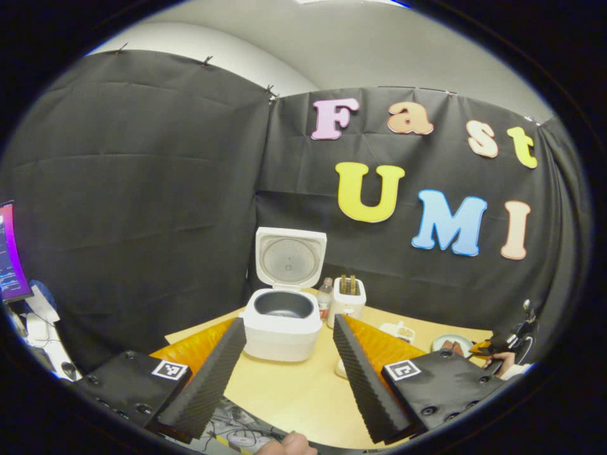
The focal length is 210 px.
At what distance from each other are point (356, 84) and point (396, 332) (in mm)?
3599

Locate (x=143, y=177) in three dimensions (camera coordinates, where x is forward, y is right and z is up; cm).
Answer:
(67.3, -71.8, 26.2)

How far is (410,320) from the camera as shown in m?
0.799

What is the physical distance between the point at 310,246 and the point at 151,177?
801 mm

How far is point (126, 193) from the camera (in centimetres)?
61.2

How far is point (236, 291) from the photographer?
4.289ft

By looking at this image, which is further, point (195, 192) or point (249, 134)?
point (249, 134)

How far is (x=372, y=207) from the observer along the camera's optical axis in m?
1.019

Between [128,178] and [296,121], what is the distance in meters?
1.127

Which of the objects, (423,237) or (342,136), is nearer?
(423,237)

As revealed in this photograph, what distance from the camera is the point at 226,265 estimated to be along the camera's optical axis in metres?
1.215

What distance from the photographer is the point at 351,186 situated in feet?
3.477

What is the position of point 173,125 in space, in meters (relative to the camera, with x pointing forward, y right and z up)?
(0.730, -0.637, 0.590)

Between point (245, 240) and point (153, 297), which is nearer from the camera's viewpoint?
point (153, 297)

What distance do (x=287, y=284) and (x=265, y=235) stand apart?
0.251 meters

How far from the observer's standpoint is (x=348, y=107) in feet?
3.425

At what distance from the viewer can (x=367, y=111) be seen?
988 millimetres

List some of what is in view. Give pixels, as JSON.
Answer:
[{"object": "open rice cooker", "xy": [282, 316]}]
